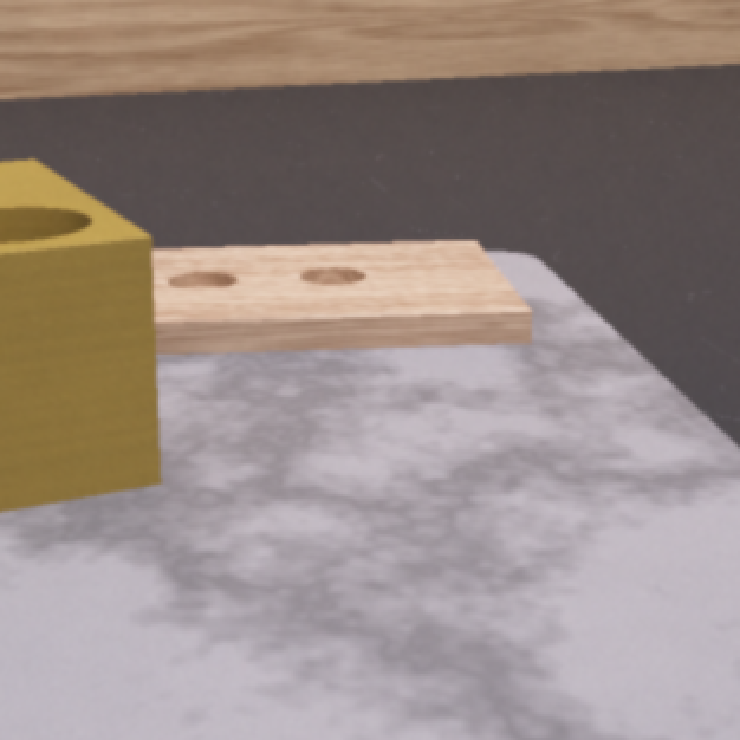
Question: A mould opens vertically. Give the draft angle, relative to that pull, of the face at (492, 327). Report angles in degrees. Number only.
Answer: 0

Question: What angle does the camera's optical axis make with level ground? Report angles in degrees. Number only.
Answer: 19

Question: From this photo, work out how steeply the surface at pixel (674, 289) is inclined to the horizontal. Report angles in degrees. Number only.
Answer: 0

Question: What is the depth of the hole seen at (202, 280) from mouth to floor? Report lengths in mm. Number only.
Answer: 4

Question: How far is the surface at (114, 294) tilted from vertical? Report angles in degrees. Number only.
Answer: 0

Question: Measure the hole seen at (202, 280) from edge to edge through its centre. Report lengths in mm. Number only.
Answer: 20

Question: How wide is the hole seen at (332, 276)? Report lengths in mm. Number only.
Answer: 19

